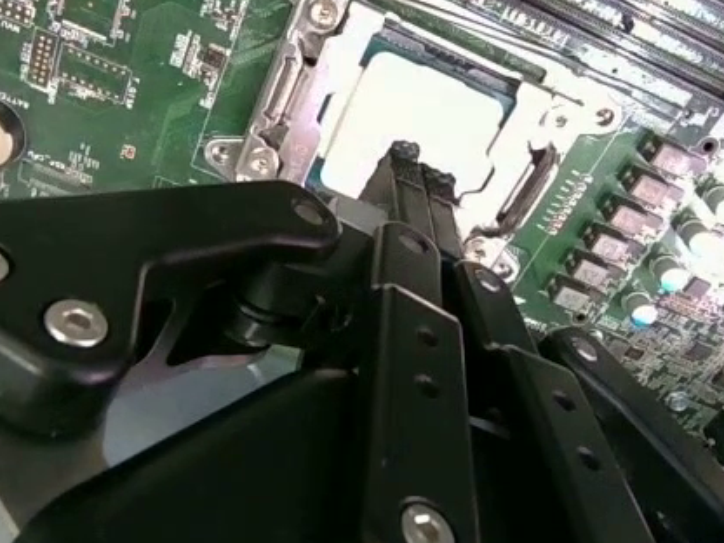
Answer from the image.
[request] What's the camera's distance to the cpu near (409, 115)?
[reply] 0.184m.
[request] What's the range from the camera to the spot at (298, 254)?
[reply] 0.105m.
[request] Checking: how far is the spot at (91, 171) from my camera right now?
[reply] 0.206m.
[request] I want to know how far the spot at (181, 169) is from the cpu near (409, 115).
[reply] 0.071m.
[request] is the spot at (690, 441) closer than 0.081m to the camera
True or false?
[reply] False.
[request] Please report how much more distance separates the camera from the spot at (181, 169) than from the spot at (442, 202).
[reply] 0.058m.
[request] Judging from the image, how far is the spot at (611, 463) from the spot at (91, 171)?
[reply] 0.174m.
